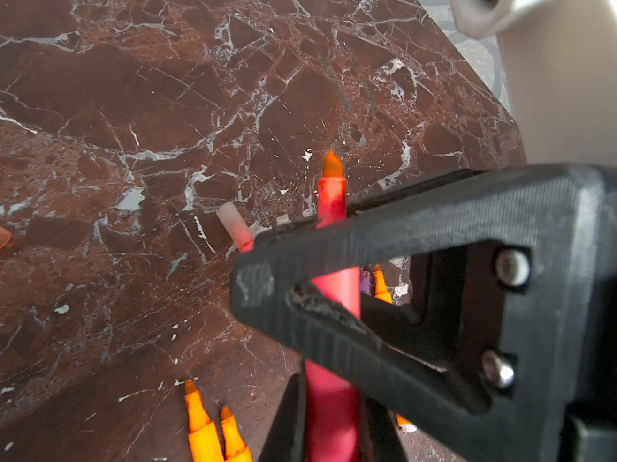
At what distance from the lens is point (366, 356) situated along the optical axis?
0.07m

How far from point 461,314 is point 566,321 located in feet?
0.07

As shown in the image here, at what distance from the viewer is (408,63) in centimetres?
45.3

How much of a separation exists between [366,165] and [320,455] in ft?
1.00

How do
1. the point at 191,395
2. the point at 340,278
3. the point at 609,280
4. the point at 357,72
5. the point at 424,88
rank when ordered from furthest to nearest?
the point at 424,88 → the point at 357,72 → the point at 191,395 → the point at 340,278 → the point at 609,280

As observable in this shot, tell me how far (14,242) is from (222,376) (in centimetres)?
15.2

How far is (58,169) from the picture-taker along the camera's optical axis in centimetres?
23.8

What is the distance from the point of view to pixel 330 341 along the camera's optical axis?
0.07 meters

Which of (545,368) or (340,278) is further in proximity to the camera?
(340,278)

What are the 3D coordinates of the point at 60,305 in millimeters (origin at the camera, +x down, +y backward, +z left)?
(42, -211, 151)

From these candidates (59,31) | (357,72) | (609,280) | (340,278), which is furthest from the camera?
(357,72)

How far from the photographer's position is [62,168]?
239mm

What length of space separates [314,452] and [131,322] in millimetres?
192

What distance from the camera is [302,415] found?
0.246 ft

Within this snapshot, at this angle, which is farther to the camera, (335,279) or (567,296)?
(335,279)

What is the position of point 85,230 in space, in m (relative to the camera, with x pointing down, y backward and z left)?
(-0.001, -0.230, 0.151)

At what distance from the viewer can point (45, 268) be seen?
215 millimetres

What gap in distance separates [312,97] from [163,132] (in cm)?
16.2

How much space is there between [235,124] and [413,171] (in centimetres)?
20.8

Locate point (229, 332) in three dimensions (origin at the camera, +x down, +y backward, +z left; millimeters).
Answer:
(67, -237, 55)

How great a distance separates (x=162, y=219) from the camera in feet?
0.82

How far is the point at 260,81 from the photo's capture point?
0.34 metres

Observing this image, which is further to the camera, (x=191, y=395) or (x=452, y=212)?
(x=191, y=395)
